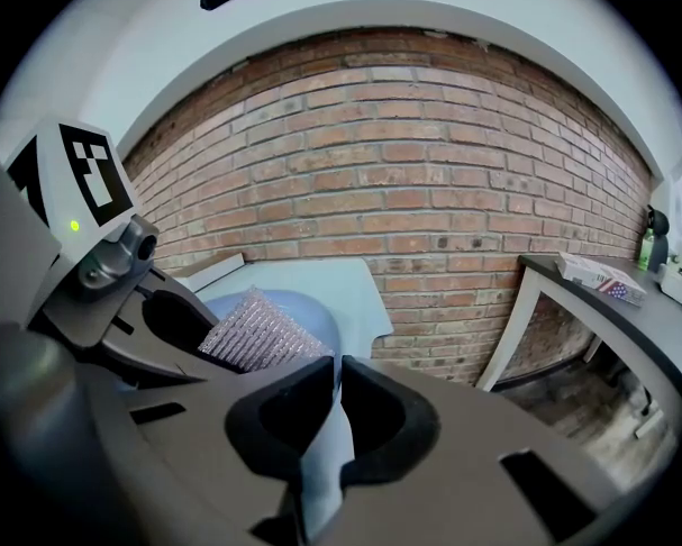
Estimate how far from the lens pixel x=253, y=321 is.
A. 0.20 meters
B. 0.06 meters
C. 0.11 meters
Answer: C
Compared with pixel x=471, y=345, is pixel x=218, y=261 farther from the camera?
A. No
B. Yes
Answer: A
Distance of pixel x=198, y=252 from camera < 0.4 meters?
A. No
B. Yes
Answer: A
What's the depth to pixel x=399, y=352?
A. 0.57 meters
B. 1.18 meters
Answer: A
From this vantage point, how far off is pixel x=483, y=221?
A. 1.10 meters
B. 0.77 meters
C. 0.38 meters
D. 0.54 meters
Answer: C
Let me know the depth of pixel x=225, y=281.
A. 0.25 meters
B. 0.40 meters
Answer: B
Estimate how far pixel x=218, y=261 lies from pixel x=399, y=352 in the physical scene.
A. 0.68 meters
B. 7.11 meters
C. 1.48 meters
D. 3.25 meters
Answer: A
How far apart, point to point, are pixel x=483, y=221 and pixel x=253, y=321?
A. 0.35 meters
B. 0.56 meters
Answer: B
